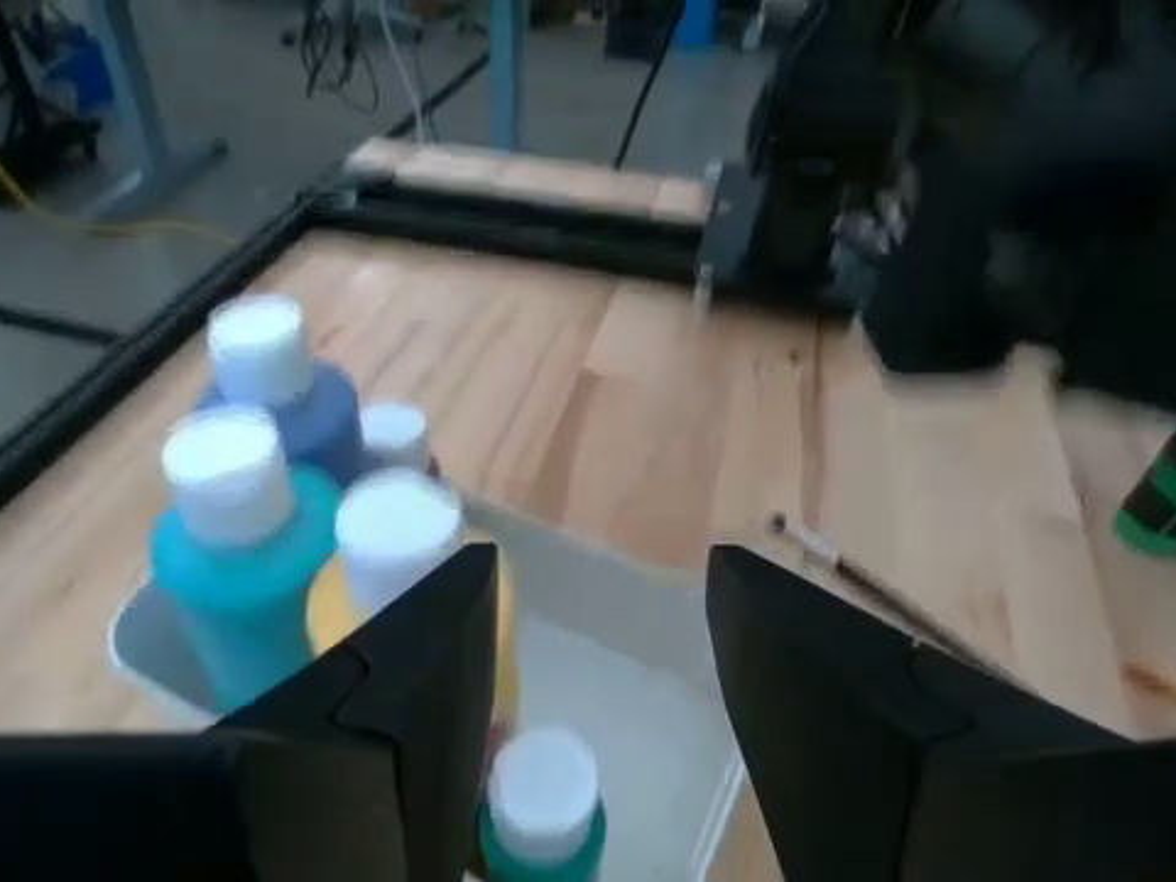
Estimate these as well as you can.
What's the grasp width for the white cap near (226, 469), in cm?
About 2.7cm.
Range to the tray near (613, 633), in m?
The depth is 0.328m.
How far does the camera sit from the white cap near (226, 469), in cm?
The depth is 18.1cm.
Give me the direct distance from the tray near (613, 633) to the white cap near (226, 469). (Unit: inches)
About 7.6in.
